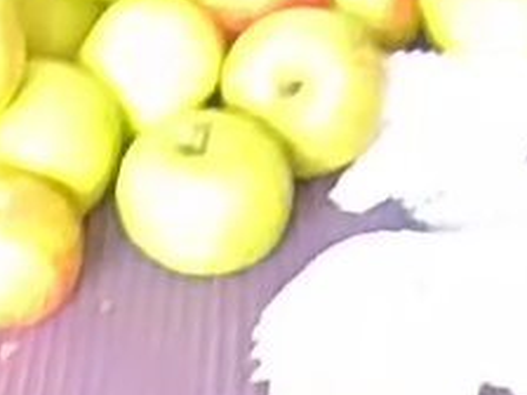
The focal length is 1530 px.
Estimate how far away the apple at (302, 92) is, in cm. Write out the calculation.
Endpoints: (302, 7), (302, 177)
Real size ≈ 6.7 cm
Size in the image = 177 - 7 = 170 px
Depth = focal length · real size / size in the image = 1530 · 6.7 / 170 = 60.3 cm
